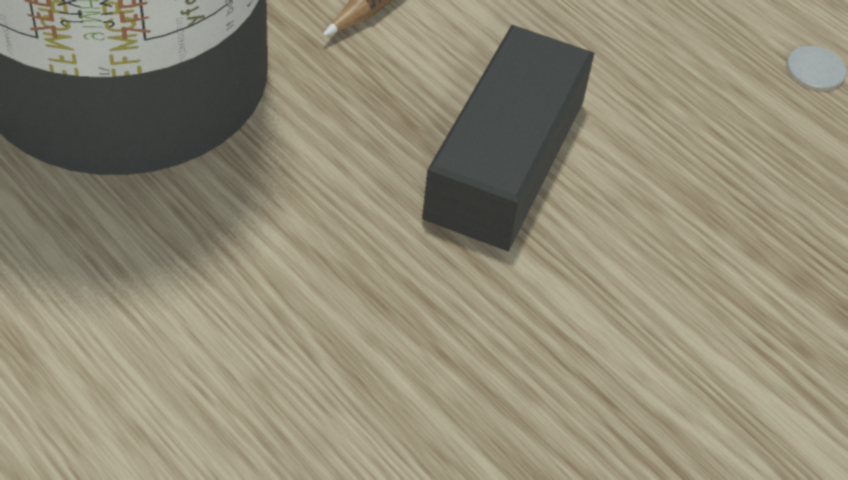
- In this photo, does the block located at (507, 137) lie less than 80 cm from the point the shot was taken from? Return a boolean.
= true
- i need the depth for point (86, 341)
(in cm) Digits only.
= 36.3
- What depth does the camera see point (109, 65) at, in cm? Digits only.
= 36.5
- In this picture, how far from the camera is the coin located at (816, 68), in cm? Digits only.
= 44.5
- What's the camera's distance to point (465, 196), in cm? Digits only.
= 38.0
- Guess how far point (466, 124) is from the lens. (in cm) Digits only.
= 38.8
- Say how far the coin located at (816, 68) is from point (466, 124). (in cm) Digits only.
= 13.0
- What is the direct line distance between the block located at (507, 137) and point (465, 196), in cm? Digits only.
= 2.1
